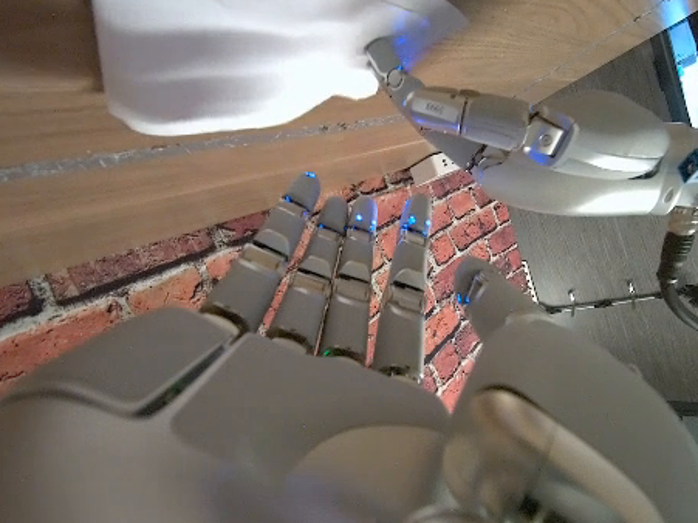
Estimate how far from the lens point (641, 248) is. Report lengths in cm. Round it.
That's 156 cm.

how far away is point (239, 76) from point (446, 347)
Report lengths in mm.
They're about 674 mm apart.

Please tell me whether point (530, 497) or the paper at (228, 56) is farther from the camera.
the paper at (228, 56)

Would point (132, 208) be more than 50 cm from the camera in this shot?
no

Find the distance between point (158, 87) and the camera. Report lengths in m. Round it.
It's 0.18 m away.

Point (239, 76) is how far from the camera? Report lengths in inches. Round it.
Depth: 8 in.

